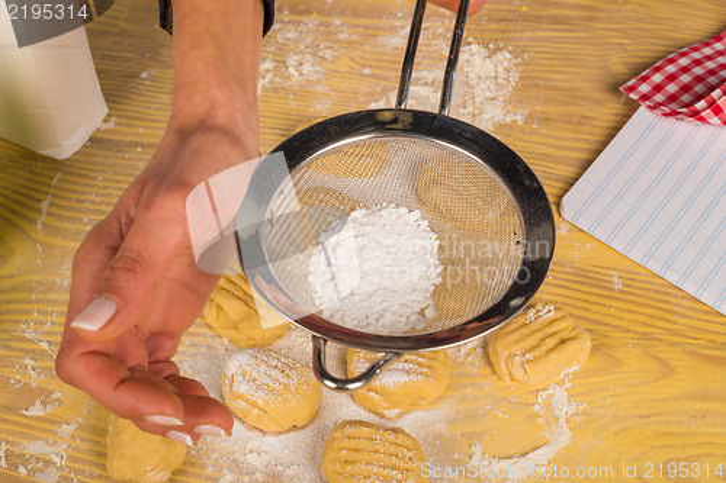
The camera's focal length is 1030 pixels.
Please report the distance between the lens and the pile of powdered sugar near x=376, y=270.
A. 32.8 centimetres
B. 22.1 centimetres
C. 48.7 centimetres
C. 48.7 centimetres
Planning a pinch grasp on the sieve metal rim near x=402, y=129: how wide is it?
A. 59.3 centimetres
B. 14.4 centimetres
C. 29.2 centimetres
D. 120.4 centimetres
B. 14.4 centimetres
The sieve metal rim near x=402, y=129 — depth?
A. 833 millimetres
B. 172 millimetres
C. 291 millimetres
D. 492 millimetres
D. 492 millimetres
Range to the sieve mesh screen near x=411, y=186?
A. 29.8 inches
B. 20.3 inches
B. 20.3 inches
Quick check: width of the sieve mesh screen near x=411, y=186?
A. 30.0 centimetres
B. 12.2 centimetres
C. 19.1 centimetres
B. 12.2 centimetres
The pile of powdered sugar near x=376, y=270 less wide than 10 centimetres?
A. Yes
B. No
A. Yes
